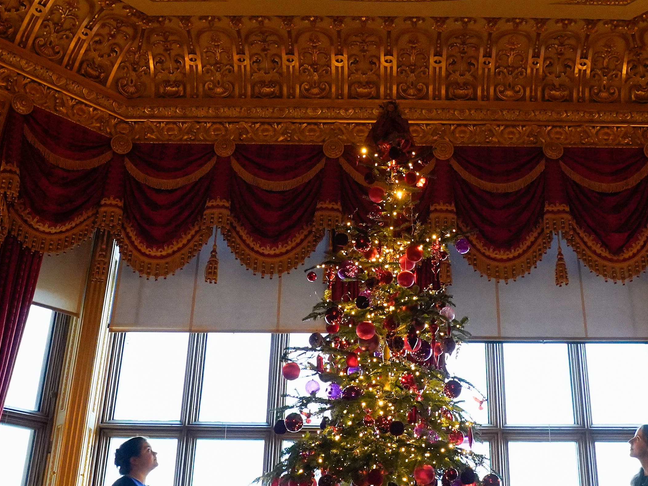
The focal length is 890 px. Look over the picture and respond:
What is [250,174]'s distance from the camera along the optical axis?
6.37 meters

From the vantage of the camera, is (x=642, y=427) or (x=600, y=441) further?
(x=600, y=441)

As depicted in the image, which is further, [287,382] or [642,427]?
[287,382]

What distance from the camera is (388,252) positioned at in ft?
14.1

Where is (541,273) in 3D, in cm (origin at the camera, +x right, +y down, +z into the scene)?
(170, 24, 679)

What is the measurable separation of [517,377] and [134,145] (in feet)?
11.1

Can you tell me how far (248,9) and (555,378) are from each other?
3615mm

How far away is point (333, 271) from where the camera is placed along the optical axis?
4294 millimetres

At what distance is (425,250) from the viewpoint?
14.2ft

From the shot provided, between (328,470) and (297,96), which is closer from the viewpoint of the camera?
(328,470)

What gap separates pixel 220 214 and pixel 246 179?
0.32m

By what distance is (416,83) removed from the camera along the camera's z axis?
6.49 meters

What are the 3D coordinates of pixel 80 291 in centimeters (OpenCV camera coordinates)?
(-181, 37, 690)

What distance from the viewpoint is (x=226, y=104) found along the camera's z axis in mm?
6591

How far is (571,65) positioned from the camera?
6.39 metres

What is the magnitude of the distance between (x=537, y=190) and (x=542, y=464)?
2.10m

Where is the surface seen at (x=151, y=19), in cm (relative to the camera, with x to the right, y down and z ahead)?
(-121, -159, 650)

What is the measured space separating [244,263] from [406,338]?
7.66 feet

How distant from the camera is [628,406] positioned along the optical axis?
6.70 metres

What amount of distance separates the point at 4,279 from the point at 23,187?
626mm

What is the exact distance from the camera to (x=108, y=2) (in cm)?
634
